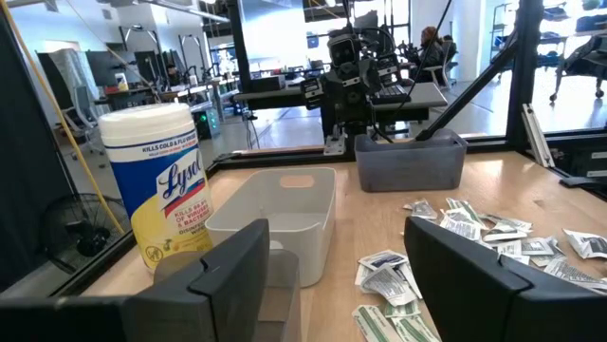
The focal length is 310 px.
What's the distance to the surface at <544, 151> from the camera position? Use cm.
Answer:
I'd estimate 60.9 cm.
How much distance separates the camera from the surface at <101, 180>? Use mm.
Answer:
3542 mm or so.
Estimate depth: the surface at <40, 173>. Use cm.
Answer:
Somewhere near 202.8 cm.
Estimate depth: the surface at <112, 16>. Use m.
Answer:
4.826 m from the camera.
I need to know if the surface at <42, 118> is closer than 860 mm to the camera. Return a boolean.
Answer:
False
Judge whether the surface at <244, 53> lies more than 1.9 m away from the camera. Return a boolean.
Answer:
False
